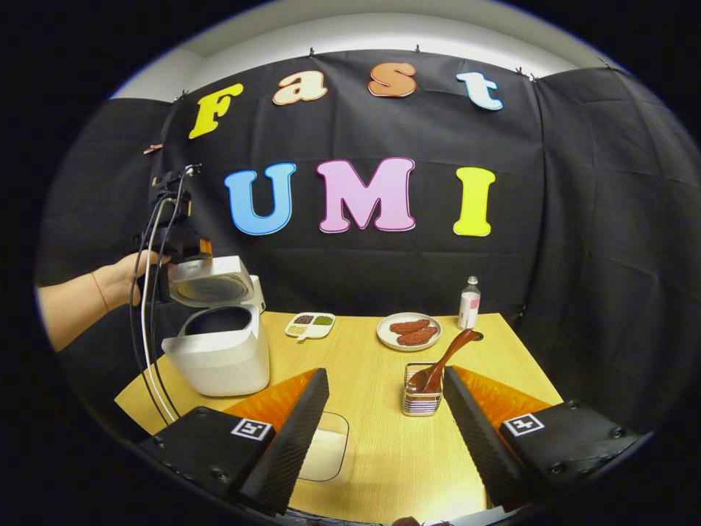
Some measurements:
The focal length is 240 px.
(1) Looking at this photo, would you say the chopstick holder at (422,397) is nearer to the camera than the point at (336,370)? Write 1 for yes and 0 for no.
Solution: 1
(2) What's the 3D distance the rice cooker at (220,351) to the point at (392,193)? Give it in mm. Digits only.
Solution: 756
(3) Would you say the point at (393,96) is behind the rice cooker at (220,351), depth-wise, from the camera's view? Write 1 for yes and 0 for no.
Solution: 1
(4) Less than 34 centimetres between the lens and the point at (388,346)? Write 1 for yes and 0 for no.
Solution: 0
